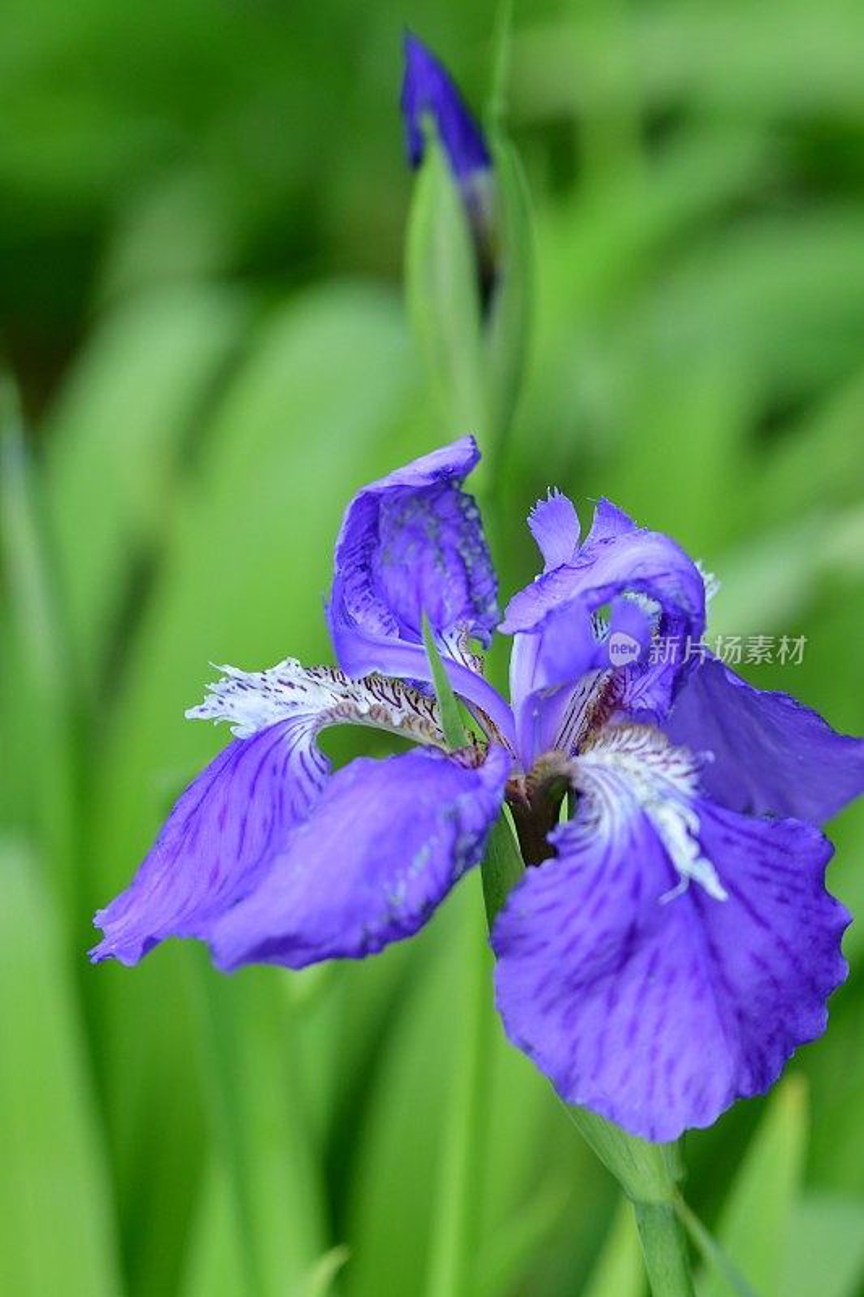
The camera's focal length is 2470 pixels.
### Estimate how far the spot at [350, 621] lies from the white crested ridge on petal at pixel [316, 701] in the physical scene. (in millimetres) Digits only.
11

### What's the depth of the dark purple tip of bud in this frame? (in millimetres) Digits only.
392

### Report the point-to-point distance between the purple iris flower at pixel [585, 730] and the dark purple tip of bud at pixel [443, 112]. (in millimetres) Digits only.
131

